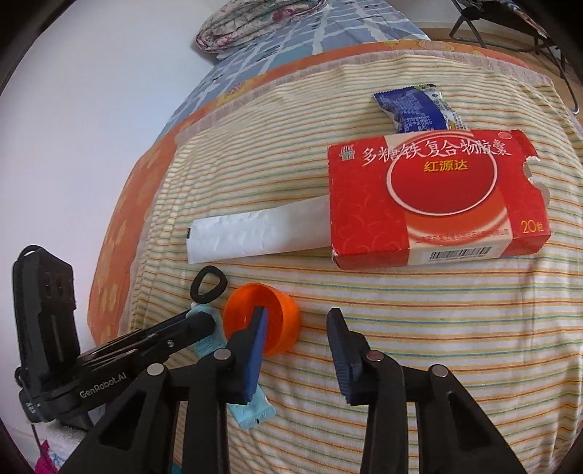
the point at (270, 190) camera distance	7.3 in
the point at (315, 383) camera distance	4.7 in
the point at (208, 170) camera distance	9.9 in
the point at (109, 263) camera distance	17.2 in
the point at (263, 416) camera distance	4.8 in
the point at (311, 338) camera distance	5.1 in
